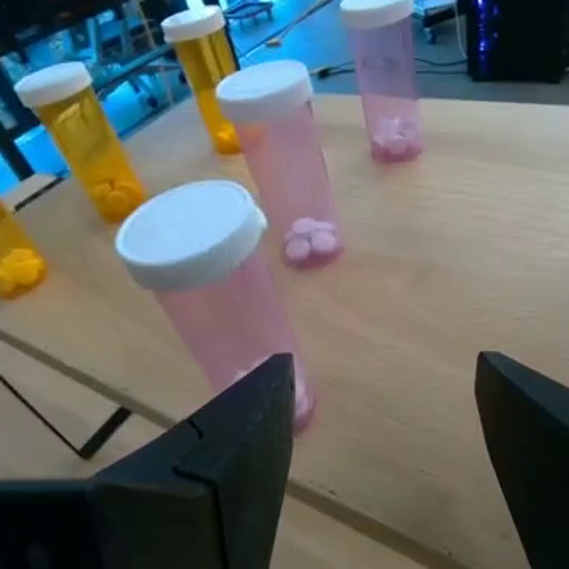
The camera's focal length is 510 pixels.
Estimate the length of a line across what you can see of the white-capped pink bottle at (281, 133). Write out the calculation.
Actual size ≈ 6.5 cm
Endpoints: (254, 64), (332, 258)
Size in the image = √((332 - 254)² + (258 - 64)²) = 209 px
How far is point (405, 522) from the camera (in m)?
0.11
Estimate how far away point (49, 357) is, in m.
0.17
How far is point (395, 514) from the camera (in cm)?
10.8
